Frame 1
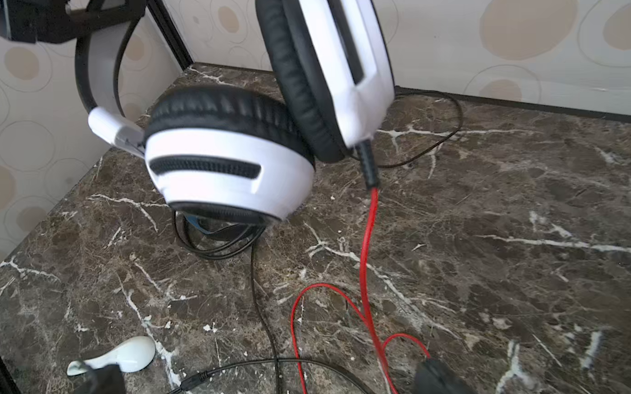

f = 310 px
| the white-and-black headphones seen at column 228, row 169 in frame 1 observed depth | 5.5in |
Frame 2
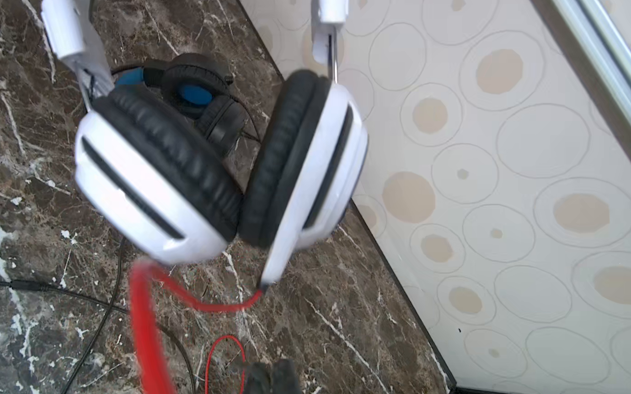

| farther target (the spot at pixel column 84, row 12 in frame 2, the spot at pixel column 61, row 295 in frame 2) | the spot at pixel column 61, row 295 in frame 2 |
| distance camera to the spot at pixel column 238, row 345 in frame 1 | 15.0in |
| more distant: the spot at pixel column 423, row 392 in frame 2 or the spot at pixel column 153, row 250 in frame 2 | the spot at pixel column 423, row 392 in frame 2 |
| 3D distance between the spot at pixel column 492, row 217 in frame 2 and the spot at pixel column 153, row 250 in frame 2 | 22.8in |
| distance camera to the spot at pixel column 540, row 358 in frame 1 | 13.1in |
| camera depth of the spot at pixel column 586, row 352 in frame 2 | 22.3in |
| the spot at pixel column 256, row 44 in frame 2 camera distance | 26.1in |
